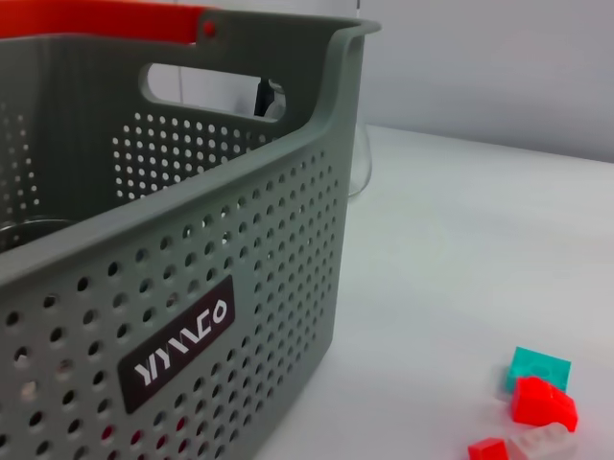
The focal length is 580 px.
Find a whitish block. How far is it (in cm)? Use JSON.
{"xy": [544, 443], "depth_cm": 29.1}
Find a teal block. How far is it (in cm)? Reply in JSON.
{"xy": [530, 363], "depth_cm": 34.5}
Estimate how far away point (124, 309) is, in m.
0.17
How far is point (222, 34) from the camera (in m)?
0.36
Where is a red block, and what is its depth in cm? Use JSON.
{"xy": [540, 404], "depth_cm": 31.2}
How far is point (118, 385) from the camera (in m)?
0.18
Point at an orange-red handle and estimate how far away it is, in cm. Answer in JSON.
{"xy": [135, 19], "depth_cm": 38.3}
